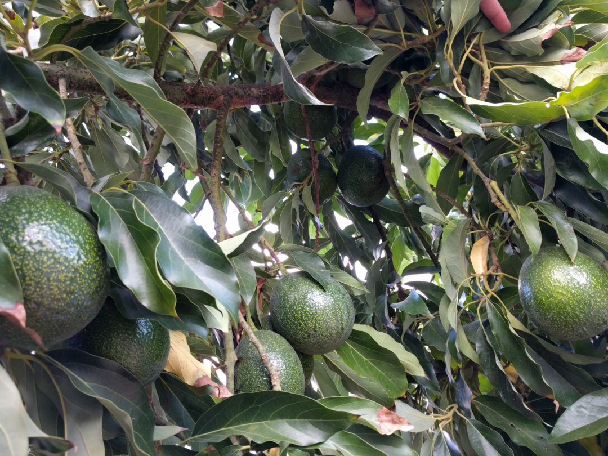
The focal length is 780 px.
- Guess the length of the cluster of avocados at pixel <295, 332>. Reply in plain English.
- That's around 168 mm.
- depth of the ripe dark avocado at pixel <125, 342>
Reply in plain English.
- It's about 732 mm away.
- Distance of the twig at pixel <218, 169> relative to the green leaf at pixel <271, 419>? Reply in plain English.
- It's about 343 mm.
